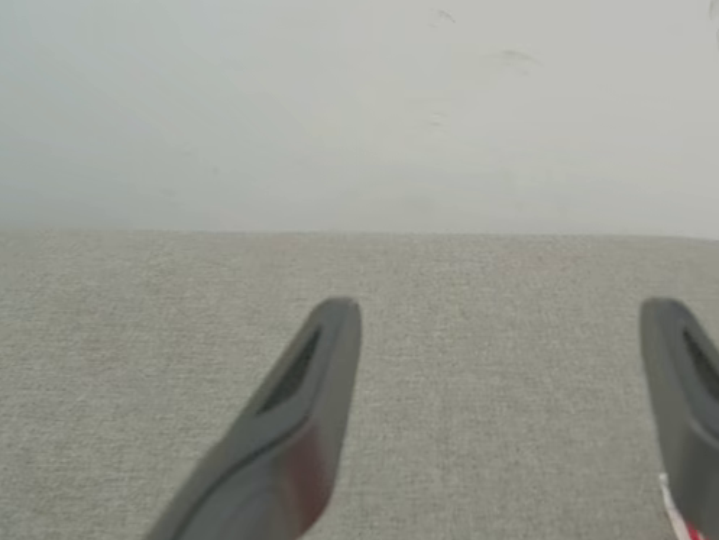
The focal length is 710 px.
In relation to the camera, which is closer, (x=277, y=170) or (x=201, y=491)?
(x=201, y=491)

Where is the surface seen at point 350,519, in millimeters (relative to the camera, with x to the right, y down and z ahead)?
(-3, 86, 248)

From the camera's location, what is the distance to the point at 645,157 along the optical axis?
550 millimetres

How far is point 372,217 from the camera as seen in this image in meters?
0.603

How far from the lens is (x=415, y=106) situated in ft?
1.802

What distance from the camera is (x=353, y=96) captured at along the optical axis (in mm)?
550

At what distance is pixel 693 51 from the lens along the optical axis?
50.2 cm

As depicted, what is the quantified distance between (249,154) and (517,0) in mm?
238

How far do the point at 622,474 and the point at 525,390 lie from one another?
0.186 feet

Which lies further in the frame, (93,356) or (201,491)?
(93,356)

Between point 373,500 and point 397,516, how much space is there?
0.42 inches

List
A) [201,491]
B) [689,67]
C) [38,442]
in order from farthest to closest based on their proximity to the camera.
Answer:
1. [689,67]
2. [38,442]
3. [201,491]

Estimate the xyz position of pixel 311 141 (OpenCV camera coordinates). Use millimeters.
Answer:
(-35, -101, 572)

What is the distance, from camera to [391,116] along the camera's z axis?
555 mm

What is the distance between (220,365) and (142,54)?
0.317 m

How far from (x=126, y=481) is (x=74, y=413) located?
47mm

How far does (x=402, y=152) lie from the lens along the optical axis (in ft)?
1.869

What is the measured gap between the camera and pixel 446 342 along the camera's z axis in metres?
0.330

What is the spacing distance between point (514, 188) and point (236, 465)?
524 mm

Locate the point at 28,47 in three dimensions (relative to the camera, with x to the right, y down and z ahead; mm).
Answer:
(-233, -160, 556)

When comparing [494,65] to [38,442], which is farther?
[494,65]

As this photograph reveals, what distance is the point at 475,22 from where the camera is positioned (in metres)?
0.511

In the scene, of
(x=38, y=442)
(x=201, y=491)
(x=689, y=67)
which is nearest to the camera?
(x=201, y=491)
